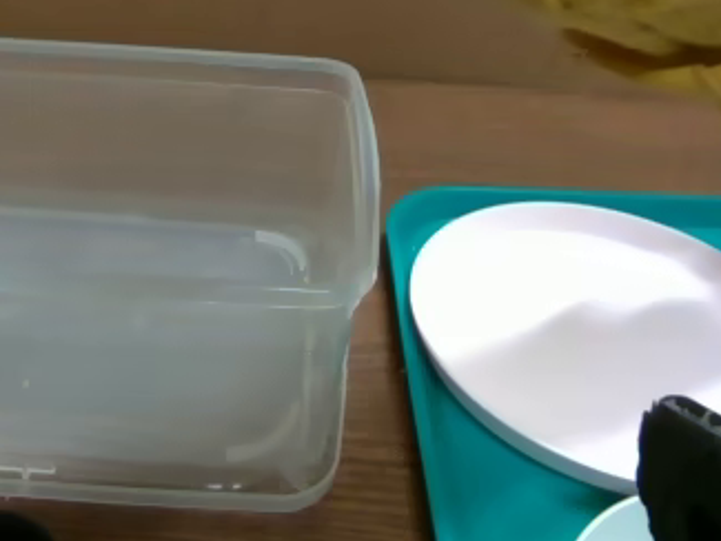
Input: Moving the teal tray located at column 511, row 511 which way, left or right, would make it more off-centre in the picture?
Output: right
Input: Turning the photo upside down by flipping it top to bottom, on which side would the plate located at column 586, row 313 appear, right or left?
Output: right
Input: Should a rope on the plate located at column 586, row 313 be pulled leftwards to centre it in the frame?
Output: yes
